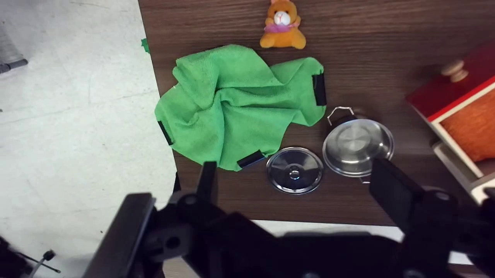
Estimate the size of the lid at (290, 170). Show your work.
Actual size ≈ 9.6 cm
Edge pixels: (266, 170), (323, 170)
Size in the image = 323 - 266 = 57 px
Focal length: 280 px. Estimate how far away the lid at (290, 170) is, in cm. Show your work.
Distance = focal length · actual size / size in the image = 280 · 9.6 / 57 = 47.2 cm
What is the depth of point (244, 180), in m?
0.519
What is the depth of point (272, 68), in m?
0.403
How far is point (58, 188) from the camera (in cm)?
159.4
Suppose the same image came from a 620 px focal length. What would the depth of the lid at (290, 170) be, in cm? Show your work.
Distance = focal length · actual size / size in the image = 620 · 9.6 / 57 = 104.4 cm
